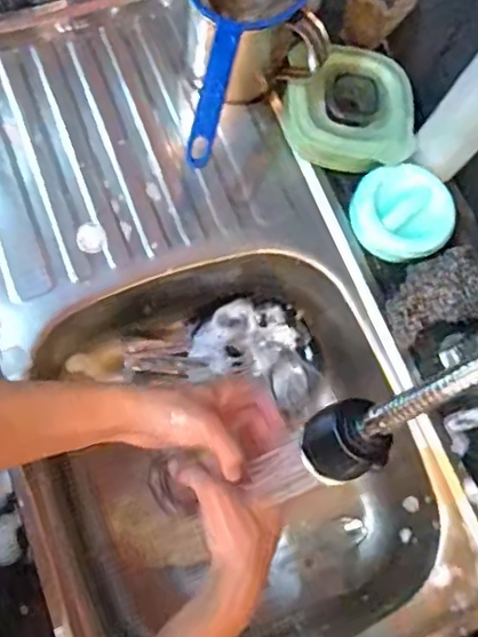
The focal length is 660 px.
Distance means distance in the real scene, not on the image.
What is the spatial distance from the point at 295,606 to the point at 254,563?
0.665 ft

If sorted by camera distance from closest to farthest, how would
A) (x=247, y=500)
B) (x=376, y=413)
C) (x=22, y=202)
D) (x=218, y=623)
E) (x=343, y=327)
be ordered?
1. (x=376, y=413)
2. (x=218, y=623)
3. (x=247, y=500)
4. (x=22, y=202)
5. (x=343, y=327)

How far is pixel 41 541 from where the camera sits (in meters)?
0.564

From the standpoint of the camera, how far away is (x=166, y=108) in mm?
812

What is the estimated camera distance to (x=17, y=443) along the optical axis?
1.493 feet

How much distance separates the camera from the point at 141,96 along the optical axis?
0.797 meters

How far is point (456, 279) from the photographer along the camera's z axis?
2.127 ft

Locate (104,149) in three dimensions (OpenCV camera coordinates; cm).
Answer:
(-14.3, -18.0, 68.3)

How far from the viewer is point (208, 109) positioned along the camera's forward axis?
0.583 metres

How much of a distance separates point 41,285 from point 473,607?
0.497 m

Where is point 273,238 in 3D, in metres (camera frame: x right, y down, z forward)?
(0.035, -0.083, 0.678)

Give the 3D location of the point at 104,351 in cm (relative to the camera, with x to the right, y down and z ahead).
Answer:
(-14.7, 3.6, 70.6)

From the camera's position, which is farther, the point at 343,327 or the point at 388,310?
the point at 343,327

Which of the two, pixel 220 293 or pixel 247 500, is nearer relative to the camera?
pixel 247 500

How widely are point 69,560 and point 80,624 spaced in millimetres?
52

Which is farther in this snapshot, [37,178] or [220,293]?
[220,293]

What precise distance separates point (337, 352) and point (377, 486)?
0.487ft

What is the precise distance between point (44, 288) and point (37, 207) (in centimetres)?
9.0

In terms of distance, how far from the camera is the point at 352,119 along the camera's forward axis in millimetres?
696

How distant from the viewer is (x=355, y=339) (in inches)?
28.95

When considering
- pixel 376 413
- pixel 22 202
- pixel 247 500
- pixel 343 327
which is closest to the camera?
pixel 376 413

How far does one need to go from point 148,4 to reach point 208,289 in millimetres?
328

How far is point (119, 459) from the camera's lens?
2.212 feet
